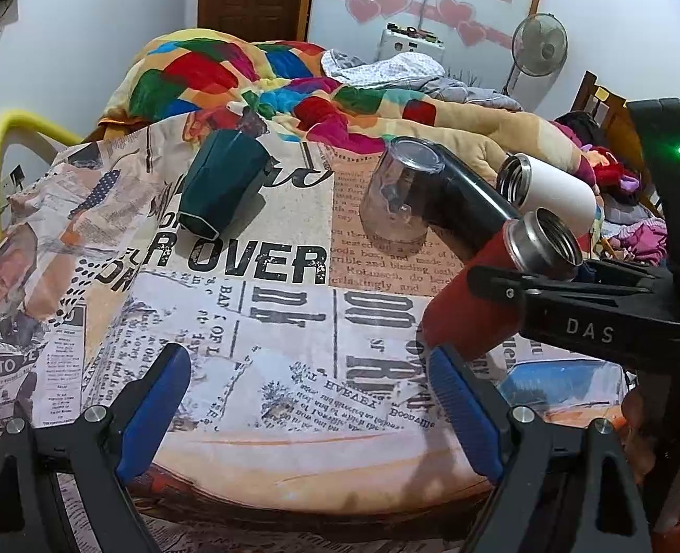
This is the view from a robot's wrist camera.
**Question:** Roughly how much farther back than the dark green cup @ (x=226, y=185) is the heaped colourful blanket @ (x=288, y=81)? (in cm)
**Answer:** 52.3

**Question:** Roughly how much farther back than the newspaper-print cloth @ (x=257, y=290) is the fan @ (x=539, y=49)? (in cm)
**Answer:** 92.8

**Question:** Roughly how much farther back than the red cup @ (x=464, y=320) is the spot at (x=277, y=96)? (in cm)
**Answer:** 50.9

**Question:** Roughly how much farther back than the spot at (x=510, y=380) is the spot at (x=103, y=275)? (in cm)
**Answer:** 5.8

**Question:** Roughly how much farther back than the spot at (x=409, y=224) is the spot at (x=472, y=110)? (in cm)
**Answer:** 37.3

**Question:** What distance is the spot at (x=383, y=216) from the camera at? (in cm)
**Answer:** 29.6

